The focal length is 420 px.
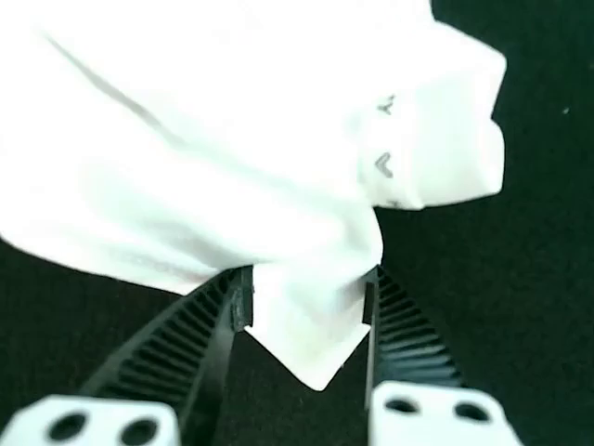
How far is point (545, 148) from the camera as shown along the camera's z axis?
0.125 meters

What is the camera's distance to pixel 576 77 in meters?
0.119

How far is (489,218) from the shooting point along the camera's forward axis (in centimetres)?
13.3

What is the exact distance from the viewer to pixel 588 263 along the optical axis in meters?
0.133

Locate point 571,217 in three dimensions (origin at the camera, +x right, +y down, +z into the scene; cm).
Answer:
(8.5, -0.2, 12.9)

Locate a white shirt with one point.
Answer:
[233,139]

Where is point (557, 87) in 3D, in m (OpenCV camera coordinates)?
(0.075, -0.039, 0.120)

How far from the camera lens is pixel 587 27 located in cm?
11.4

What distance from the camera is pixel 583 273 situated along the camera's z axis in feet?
0.439

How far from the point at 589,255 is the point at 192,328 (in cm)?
12.3

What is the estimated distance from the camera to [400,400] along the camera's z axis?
76mm

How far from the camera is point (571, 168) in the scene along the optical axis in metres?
0.126

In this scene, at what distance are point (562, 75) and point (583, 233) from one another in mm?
48
